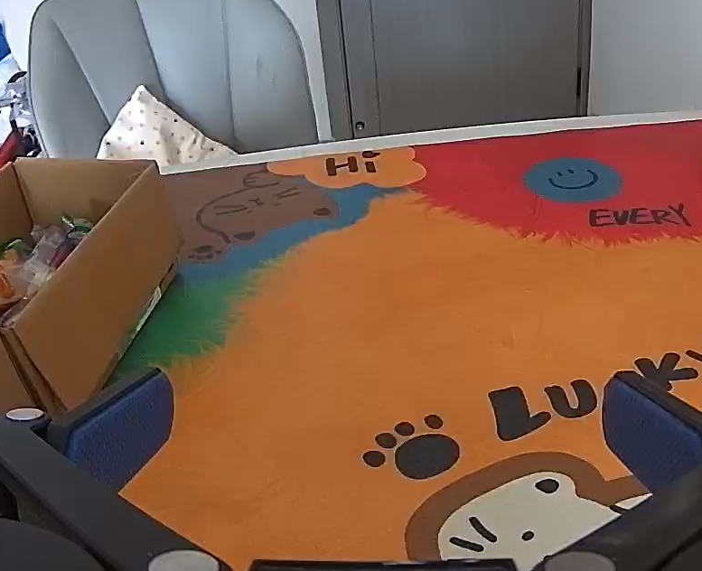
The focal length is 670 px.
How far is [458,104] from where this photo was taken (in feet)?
7.00

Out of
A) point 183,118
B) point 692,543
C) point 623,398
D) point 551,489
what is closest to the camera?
point 692,543

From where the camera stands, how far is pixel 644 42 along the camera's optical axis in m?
1.57

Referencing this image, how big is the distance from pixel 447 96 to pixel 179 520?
6.423 feet

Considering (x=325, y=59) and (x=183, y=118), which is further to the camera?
(x=325, y=59)

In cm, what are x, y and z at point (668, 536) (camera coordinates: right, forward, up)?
(3.3, 6.2, -2.7)

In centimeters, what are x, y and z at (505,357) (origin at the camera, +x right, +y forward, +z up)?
(9.9, 42.9, -4.7)

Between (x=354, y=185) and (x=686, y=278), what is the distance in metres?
0.32

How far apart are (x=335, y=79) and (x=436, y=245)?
1641mm

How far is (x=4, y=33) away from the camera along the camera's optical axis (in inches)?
75.87

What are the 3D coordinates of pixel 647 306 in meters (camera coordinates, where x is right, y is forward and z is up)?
(0.209, 0.448, -0.019)

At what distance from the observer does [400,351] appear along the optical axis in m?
0.45

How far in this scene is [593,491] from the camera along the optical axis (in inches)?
13.22

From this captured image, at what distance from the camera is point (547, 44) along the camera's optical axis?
2.01 m

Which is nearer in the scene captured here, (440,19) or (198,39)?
(198,39)

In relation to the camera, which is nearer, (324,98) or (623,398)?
(623,398)

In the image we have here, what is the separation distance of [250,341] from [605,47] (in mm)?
1795

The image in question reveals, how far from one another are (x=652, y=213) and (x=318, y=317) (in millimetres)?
300

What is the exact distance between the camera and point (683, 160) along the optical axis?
61.0cm

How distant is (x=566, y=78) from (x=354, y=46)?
714mm

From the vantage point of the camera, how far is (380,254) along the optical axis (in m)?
0.54

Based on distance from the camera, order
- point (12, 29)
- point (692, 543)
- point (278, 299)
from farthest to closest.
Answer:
point (12, 29) → point (278, 299) → point (692, 543)

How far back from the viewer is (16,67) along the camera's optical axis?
194.9 centimetres
